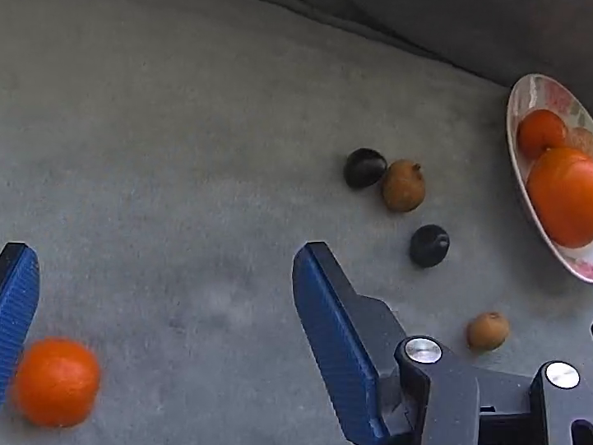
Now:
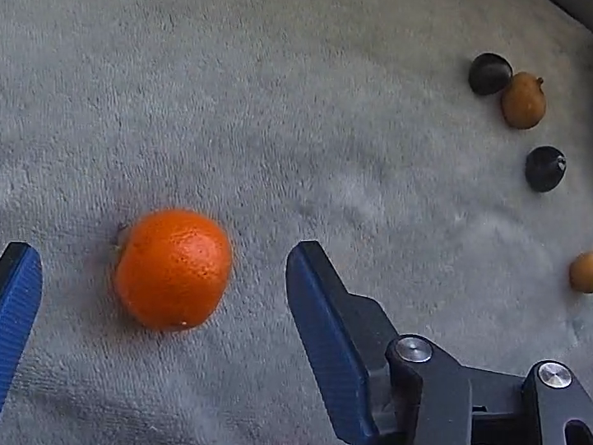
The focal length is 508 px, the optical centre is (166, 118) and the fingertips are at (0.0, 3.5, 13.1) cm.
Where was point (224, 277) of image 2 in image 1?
[94, 389]
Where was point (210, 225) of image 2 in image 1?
[81, 350]
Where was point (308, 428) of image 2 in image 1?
out of view
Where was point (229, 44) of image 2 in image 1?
[102, 188]
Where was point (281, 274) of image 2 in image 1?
[155, 376]
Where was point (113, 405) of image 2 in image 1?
out of view
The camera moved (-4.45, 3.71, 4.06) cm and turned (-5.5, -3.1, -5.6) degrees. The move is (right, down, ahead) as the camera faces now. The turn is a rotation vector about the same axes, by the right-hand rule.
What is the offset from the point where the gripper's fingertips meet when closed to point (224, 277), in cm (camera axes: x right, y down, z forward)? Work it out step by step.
In image 1: (94, 389)
Lens distortion: too large to triangulate
Estimated depth ≈ 14.1 cm
Right of the camera ≈ 1.7 cm
Down from the camera ≈ 4.6 cm
Offset = (right, down, depth) − fingertips = (1.7, 4.6, 14.1) − (0.0, 3.5, 13.1) = (1.7, 1.1, 1.0) cm
Would closing now pinch that exact spot? maybe
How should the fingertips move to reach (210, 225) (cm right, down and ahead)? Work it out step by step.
In image 1: (81, 350)
Lens distortion: too large to triangulate
Estimated depth ≈ 14.5 cm
Right of the camera = (x − centre x) × depth ÷ focal length = (210 − 166) × 14.5 ÷ 508 = 1.3 cm
Down from the camera = (y − centre y) × depth ÷ focal length = (225 − 118) × 14.5 ÷ 508 = 3.1 cm
Offset = (right, down, depth) − fingertips = (1.3, 3.1, 14.5) − (0.0, 3.5, 13.1) = (1.3, -0.4, 1.4) cm
Would closing now pinch that exact spot? maybe
